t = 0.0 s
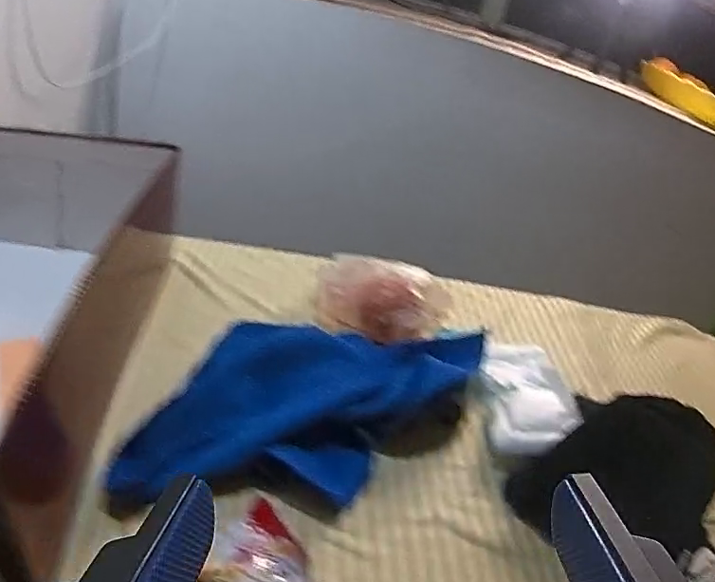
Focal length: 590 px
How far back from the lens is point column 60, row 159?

About 392 millimetres.

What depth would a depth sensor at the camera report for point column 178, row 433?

About 288 millimetres.

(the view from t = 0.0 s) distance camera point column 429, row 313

About 397 millimetres.

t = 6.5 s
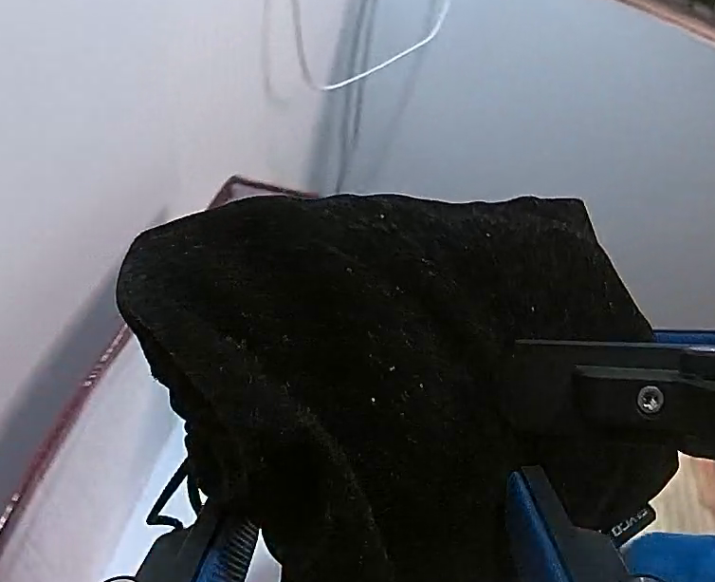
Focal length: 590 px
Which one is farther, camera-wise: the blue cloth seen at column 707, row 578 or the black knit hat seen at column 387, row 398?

The blue cloth.

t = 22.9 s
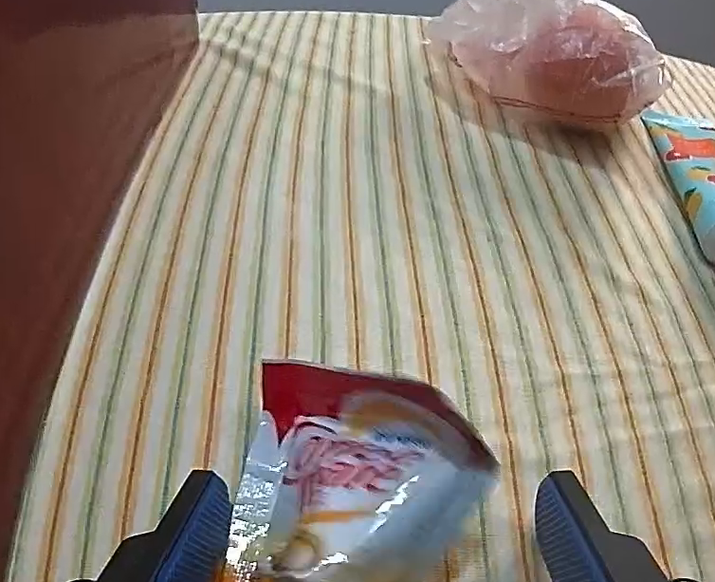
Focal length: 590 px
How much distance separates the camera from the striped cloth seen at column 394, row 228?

About 186 millimetres.

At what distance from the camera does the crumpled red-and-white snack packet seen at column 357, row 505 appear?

About 104 millimetres.

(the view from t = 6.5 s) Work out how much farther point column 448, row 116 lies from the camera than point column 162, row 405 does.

About 364 millimetres.

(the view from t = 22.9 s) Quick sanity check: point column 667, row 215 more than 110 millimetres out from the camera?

Yes.

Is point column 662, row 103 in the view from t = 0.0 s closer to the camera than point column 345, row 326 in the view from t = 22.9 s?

No.

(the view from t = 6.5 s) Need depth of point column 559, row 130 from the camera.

About 601 millimetres.

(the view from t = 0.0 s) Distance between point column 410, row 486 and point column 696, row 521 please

About 174 millimetres.

